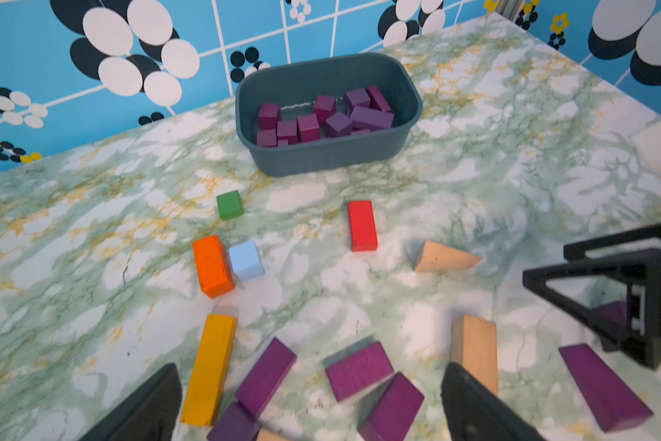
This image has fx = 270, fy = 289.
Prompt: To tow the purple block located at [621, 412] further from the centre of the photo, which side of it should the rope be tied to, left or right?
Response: Right.

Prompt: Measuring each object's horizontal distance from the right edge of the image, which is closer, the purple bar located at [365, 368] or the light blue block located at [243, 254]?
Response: The purple bar.

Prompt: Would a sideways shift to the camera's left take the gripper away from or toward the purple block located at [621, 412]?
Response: Away from.

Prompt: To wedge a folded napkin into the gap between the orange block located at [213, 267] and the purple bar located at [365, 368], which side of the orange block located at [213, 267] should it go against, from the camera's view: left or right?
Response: Right.

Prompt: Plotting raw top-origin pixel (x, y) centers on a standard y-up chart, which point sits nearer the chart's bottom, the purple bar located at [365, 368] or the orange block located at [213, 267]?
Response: The orange block.

